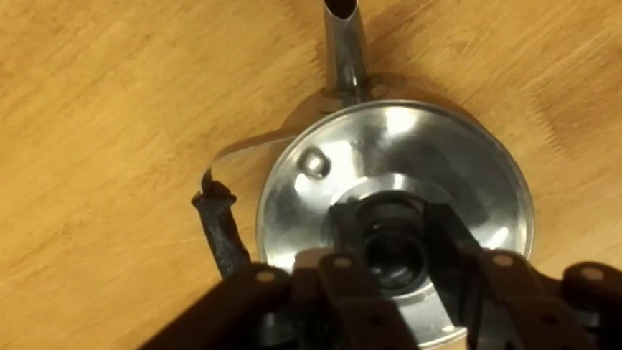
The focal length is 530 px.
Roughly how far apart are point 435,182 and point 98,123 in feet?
0.609

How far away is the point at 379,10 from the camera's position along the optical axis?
259mm

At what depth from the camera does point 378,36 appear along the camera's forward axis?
26.3 centimetres

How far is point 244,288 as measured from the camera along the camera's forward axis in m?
0.113

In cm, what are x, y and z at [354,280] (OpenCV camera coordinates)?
(1.0, 2.4, 11.9)

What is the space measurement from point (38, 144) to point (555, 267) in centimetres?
30.2

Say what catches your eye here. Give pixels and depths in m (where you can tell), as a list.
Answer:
- spout (346,46)
- black knob (394,258): 0.168 m

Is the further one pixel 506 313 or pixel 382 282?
pixel 382 282

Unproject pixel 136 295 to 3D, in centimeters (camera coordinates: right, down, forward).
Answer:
(-10.5, 7.3, 31.6)

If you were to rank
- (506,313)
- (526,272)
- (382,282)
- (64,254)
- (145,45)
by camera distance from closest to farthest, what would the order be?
(506,313) < (526,272) < (382,282) < (145,45) < (64,254)

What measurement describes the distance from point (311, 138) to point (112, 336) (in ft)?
0.738

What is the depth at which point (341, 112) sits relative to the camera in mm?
175

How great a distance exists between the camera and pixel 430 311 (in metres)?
0.182

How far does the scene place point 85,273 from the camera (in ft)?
1.015

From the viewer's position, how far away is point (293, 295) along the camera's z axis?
121 mm

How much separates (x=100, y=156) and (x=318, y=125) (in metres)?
0.159

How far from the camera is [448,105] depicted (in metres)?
0.179

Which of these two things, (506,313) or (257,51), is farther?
(257,51)
